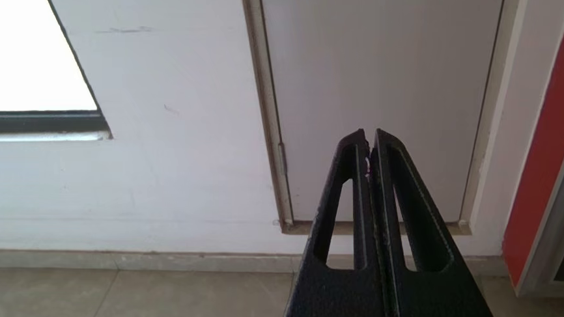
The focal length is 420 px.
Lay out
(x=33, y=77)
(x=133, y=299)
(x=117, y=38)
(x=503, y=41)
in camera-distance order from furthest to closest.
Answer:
(x=133, y=299), (x=33, y=77), (x=117, y=38), (x=503, y=41)

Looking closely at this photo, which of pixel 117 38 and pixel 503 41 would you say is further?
pixel 117 38

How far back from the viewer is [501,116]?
0.933 m

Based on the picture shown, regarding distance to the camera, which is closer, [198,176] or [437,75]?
[437,75]

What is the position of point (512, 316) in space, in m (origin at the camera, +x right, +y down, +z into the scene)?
(0.677, 0.465, 1.160)

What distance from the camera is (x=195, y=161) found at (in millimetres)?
1178

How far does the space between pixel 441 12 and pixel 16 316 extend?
4.987 feet

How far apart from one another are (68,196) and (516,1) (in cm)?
131.6

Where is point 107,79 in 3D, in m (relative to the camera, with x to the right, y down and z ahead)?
(-0.411, -0.188, 1.062)

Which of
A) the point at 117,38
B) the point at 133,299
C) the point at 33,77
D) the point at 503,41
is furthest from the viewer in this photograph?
the point at 133,299

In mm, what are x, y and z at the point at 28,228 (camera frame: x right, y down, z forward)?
(-820, 231, 1478)

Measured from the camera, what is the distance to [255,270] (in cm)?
140.7

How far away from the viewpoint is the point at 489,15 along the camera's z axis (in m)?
0.839

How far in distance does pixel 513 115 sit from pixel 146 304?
1200mm

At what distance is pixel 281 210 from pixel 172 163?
33.8 centimetres

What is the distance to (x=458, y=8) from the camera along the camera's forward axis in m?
0.843

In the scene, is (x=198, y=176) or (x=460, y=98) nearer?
(x=460, y=98)

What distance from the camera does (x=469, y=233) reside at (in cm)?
118.4

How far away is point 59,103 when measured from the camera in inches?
48.78

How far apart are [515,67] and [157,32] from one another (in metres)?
0.783

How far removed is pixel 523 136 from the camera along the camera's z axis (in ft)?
3.120

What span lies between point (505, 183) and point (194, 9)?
2.837ft

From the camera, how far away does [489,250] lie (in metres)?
1.213
